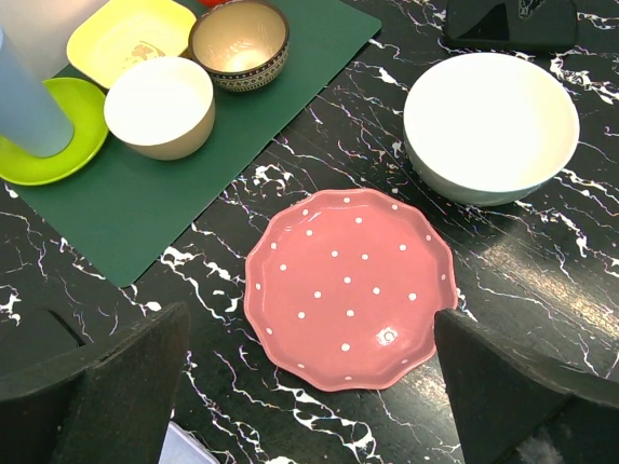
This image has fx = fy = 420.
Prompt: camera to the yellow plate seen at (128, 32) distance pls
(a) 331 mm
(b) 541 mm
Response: b

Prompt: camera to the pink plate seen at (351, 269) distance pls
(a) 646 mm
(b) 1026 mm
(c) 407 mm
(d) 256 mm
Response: c

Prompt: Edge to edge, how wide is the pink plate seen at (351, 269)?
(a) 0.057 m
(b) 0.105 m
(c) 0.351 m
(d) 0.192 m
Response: d

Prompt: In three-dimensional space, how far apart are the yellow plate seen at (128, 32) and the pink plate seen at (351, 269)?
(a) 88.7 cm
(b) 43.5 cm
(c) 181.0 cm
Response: b

